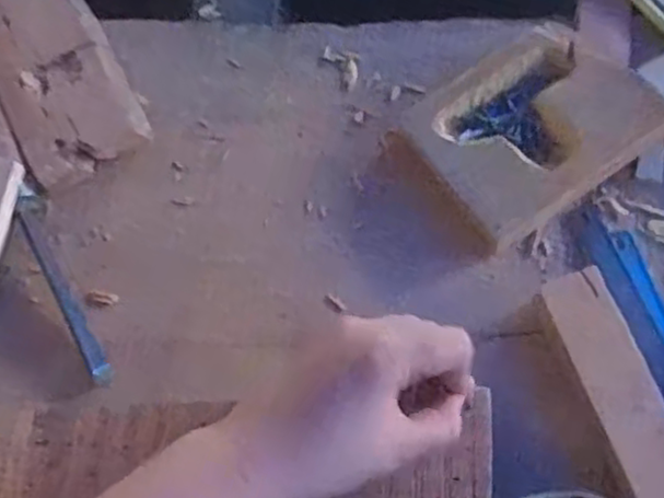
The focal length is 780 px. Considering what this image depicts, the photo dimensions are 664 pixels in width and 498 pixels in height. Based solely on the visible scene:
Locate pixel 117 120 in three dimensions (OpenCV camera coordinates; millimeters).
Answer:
(-132, -80, 513)

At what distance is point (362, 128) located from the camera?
1.662 feet

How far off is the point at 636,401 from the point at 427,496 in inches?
4.77

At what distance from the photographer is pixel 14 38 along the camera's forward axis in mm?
527

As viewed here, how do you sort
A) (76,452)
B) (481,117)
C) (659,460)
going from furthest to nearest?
(481,117)
(76,452)
(659,460)

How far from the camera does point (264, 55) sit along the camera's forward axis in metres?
0.537

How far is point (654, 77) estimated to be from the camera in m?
0.488

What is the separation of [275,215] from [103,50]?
15.5cm

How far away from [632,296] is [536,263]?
0.061 m

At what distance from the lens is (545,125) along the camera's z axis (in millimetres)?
476

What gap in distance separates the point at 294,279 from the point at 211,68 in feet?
0.519

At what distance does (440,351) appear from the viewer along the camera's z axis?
13.93 inches

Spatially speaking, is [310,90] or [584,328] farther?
[310,90]

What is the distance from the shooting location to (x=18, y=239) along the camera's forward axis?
0.491m

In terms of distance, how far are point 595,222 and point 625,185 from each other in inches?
1.25

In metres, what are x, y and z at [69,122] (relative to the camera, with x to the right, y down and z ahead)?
(-0.158, -0.078, 0.508)

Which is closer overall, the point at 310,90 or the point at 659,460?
the point at 659,460

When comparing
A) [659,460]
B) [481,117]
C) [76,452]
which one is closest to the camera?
[659,460]

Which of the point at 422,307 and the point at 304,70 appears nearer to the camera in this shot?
the point at 422,307

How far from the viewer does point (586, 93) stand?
474 millimetres

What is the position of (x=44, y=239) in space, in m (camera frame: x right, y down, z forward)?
(-0.168, -0.006, 0.493)

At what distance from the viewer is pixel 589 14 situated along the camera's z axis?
0.517 m

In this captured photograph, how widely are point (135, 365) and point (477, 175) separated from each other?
0.231m
